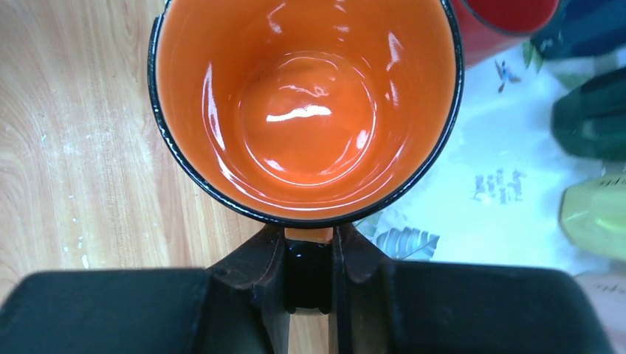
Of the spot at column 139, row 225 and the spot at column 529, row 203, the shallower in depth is the spot at column 139, row 225.
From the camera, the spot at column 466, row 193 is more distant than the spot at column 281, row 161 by 12.5 cm.
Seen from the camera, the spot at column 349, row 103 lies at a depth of 14.2 cm.
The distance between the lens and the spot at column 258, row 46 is 13.2 cm.
